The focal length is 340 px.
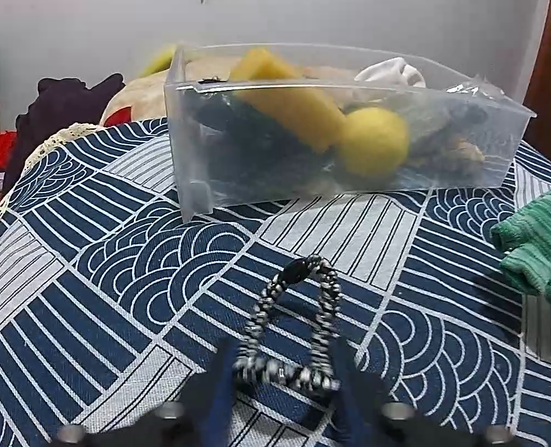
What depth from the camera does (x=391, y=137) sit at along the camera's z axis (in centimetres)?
18.5

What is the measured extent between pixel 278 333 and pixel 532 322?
130 millimetres

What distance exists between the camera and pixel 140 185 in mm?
216

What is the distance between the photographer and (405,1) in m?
1.355

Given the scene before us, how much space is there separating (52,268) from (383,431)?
0.570 ft

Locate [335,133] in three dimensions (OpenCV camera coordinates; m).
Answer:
(0.032, -0.049, 0.176)

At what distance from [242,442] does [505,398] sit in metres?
0.106

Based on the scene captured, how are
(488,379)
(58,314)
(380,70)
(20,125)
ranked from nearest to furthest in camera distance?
1. (488,379)
2. (58,314)
3. (380,70)
4. (20,125)

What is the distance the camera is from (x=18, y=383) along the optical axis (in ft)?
0.332

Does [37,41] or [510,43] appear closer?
[37,41]

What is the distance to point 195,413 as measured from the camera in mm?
74

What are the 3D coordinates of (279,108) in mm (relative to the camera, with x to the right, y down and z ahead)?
(1, -56, 159)

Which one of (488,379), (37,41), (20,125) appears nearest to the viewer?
(488,379)

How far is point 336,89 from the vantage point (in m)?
0.158

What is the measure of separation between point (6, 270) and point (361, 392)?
195 mm

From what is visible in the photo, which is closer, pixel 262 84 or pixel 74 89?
pixel 262 84

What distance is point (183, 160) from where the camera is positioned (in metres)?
0.163

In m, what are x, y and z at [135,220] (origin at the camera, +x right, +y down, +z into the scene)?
(-0.082, -0.003, 0.187)

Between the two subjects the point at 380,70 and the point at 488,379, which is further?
the point at 380,70

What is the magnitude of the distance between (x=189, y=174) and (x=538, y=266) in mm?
172

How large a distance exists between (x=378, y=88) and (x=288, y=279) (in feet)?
0.359

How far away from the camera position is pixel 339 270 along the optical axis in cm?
16.0

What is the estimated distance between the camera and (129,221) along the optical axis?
187 mm
